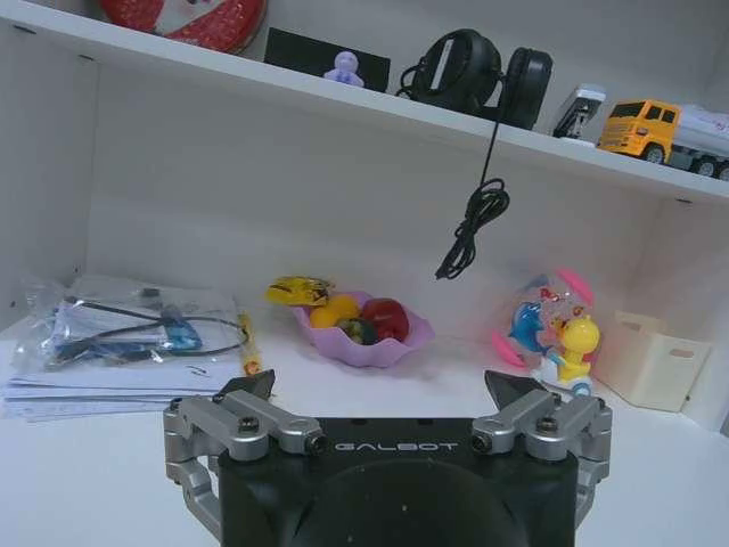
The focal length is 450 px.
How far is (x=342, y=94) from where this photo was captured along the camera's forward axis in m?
0.463

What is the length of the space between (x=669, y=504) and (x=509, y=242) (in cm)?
45.0

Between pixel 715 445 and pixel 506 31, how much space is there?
685mm

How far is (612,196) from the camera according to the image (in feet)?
2.615

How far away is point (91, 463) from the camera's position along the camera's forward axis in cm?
34.7

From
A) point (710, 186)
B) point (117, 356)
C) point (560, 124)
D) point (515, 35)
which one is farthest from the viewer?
point (515, 35)

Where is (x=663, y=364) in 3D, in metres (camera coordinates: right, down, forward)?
(0.470, 0.134, 0.679)

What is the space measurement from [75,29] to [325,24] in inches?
13.98

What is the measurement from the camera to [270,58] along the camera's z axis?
0.568 metres

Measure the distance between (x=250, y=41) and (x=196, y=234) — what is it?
0.977ft

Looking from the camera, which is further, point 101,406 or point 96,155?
point 96,155

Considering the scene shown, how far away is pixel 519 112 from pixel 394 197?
26.6cm

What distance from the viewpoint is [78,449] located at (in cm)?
35.8

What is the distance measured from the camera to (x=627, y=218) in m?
0.814

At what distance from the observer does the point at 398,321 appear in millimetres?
672

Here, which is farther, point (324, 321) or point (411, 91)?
point (324, 321)

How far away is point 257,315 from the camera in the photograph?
0.723m

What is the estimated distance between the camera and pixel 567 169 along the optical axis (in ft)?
2.151

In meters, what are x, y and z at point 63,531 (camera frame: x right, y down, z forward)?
(-0.193, 0.167, 0.289)

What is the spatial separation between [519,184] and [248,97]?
18.28 inches

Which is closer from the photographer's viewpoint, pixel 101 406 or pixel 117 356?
pixel 101 406

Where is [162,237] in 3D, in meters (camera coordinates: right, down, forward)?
(-0.313, -0.063, 0.708)

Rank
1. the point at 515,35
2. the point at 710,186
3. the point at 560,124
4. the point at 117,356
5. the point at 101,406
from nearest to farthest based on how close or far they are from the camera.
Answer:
the point at 101,406, the point at 117,356, the point at 710,186, the point at 560,124, the point at 515,35
